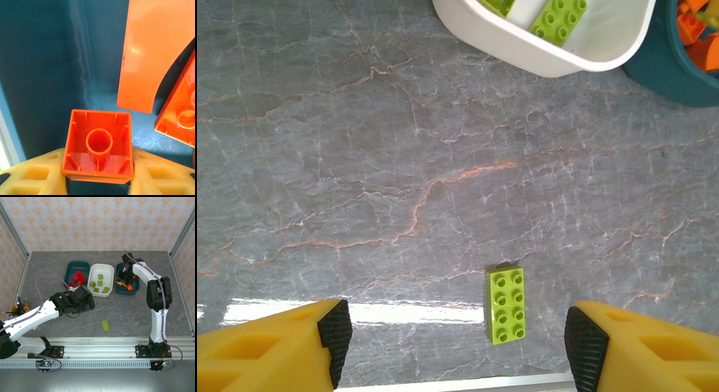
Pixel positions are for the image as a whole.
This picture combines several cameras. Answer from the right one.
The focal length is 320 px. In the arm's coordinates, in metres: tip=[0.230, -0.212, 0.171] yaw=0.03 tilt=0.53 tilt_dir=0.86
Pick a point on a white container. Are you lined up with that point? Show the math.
White container: at (556, 61)
Spot straight below the gripper: (382, 230)
Offset right in the picture ≈ 0.117 m
Offset up in the picture ≈ 0.120 m
Picture right, in the arm's axes = (cos(yaw), sin(yaw)) = (cos(0.03), sin(0.03)) = (1.000, 0.030)
Picture up, in the arm's axes = (-sin(yaw), cos(yaw)) = (-0.030, 1.000)
Move = offset right × picture right + offset up × picture up = 0.117 × (1.000, 0.030) + 0.120 × (-0.030, 1.000) = (0.113, 0.124) m
Goal = tip + move = (0.230, -0.212) + (0.113, 0.124) = (0.343, -0.088) m
Distance to move = √(0.113² + 0.124²) = 0.168 m
Lined up (within 0.02 m)? 0.168 ≥ 0.02, so no
